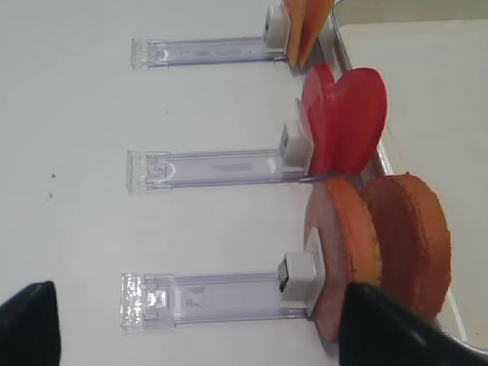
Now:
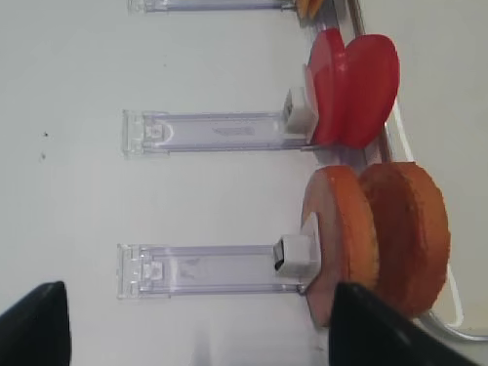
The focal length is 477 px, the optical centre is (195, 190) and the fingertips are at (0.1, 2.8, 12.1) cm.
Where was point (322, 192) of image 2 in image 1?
[321, 203]
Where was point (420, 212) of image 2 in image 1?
[417, 212]
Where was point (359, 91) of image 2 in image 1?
[350, 117]
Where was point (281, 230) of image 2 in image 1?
[284, 252]
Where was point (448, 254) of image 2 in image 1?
[449, 252]
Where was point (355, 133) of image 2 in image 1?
[350, 159]
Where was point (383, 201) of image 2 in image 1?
[381, 212]
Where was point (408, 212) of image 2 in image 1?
[406, 214]
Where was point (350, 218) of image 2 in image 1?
[349, 219]
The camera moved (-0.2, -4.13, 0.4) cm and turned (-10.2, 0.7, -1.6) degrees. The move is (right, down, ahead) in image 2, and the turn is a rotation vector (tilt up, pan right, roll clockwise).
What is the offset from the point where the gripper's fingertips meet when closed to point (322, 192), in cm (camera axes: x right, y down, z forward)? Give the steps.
In image 1: (321, 203)
Lens distortion: small
Without the rotation = (321, 203) rotated by (10.2, -0.7, 1.6) degrees = (317, 121)
Shift in y = 121 - 192 = -71 px
Pixels from centre = 121 - 190 = -69 px
Depth = (focal length · move down - pixels from centre · move ahead) / shift = (477 · (-4.13) - (-69) · 0.4) / (-71) = (-1970.01 - (-27.6)) / (-71) = -1942.41 / (-71) = 27.4 cm
Right of the camera = (x - centre x) · depth / focal length = (322 - 195) · 27.4 / 477 = 7.3 cm
Down from the camera = (y - centre y) · depth / focal length = (192 - 190) · 27.4 / 477 = 0.1 cm
Offset = (right, down, depth) - fingertips = (7.3, 0.1, 27.4) - (0.1, 2.8, 12.1) = (7.2, -2.7, 15.3) cm
Would closing now pinch that exact spot? no
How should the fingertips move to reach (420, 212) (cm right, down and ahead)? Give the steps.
In image 1: (417, 212)
Lens distortion: small
Without the rotation = (417, 212) rotated by (10.2, -0.7, 1.6) degrees = (412, 133)
Shift in y = 133 - 212 = -79 px
Pixels from centre = 133 - 190 = -57 px
Depth = (focal length · move down - pixels from centre · move ahead) / shift = (477 · (-4.13) - (-57) · 0.4) / (-79) = (-1970.01 - (-22.8)) / (-79) = -1947.21 / (-79) = 24.6 cm
Right of the camera ≈ 11.5 cm
Down from the camera ≈ 1.1 cm
Offset = (right, down, depth) - fingertips = (11.5, 1.1, 24.6) - (0.1, 2.8, 12.1) = (11.4, -1.7, 12.5) cm
Would closing now pinch that exact spot? no
